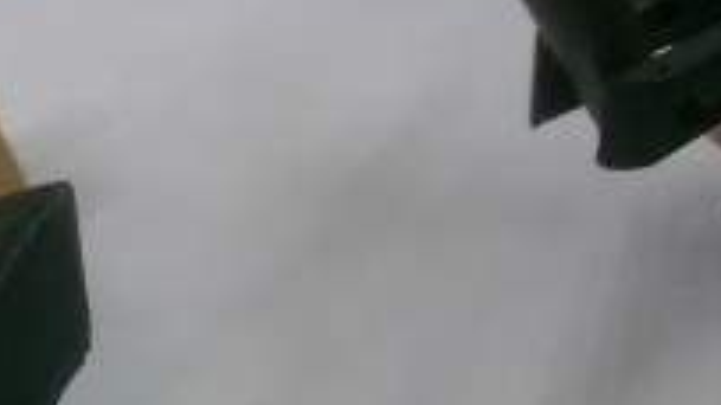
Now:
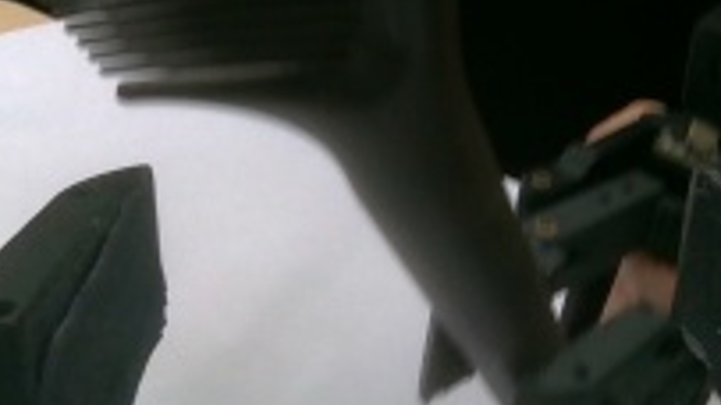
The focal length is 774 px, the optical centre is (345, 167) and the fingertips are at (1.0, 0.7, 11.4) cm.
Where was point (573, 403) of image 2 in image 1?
[657, 96]
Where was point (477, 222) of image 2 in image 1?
out of view
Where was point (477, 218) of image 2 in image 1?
out of view
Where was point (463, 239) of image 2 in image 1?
out of view
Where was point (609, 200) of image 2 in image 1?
out of view
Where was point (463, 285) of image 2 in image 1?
out of view
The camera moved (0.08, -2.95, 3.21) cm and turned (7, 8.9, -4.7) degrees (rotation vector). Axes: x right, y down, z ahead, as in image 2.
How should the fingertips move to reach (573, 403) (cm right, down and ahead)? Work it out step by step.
In image 1: (657, 96)
Lens distortion: small
With the camera's turn undone = (657, 96) rotated by (-7, -8.9, 4.7) degrees = (525, 212)
Parallax in y = 212 - 403 = -191 px
Pixels from centre = 212 - 167 = 45 px
Depth = (focal length * move down - pixels from centre * move ahead) / parallax = (774 * (-2.95) - 45 * 3.21) / (-191) = (-2283.3 - 144.45) / (-191) = -2427.75 / (-191) = 12.7 cm
Right of the camera = (x - centre x) * depth / focal length = (573 - 345) * 12.7 / 774 = 3.7 cm
Down from the camera = (y - centre y) * depth / focal length = (403 - 167) * 12.7 / 774 = 3.9 cm
Offset = (right, down, depth) - fingertips = (3.7, 3.9, 12.7) - (1.0, 0.7, 11.4) = (2.7, 3.2, 1.3) cm
Between the fingers? no
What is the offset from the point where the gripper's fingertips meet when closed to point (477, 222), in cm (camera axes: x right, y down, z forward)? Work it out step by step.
In image 1: out of view, so can't triangulate
Depth: about 10.0 cm
Right of the camera = (x - centre x) * depth / focal length = (477 - 345) * 10.0 / 774 = 1.7 cm
Down from the camera = (y - centre y) * depth / focal length = (222 - 167) * 10.0 / 774 = 0.7 cm
Offset = (right, down, depth) - fingertips = (1.7, 0.7, 10.0) - (1.0, 0.7, 11.4) = (0.7, 0.0, -1.4) cm
Between the fingers? yes
